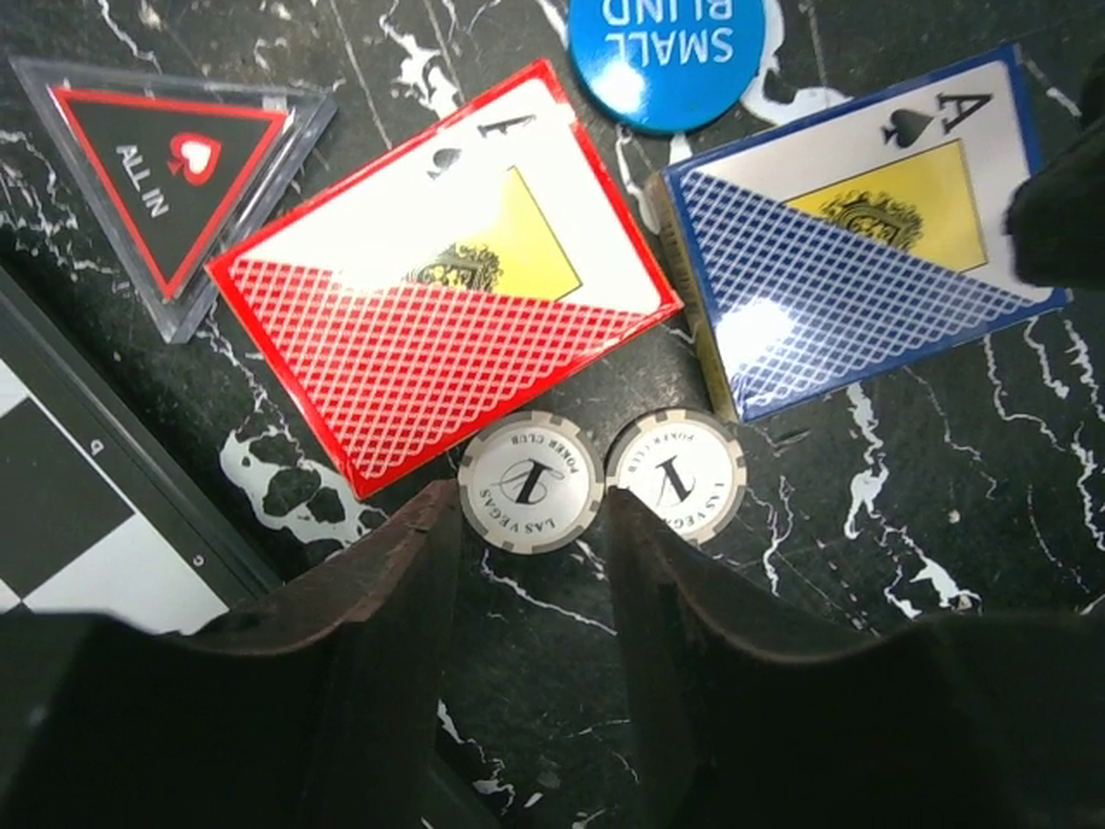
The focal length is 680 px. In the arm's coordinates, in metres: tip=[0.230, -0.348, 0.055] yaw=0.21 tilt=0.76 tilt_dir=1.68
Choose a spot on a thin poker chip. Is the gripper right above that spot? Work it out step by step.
Thin poker chip: pixel (677, 458)
Going straight down, the gripper lands at: (520, 472)
Error right in the image ≈ 0.044 m
Error up in the image ≈ 0.003 m
Image right, in the arm's axes = (cos(yaw), sin(yaw)) = (cos(0.21), sin(0.21)) = (0.978, 0.208)
Image up, in the arm's axes = (-sin(yaw), cos(yaw)) = (-0.208, 0.978)
Move = error right × image right + error up × image up = 0.044 × (0.978, 0.208) + 0.003 × (-0.208, 0.978) = (0.042, 0.012) m
New position = tip + move = (0.230, -0.348) + (0.042, 0.012) = (0.272, -0.336) m
Distance to move = √(0.042² + 0.012²) = 0.044 m
Lined up (within 0.02 m)? 0.044 ≥ 0.02, so no
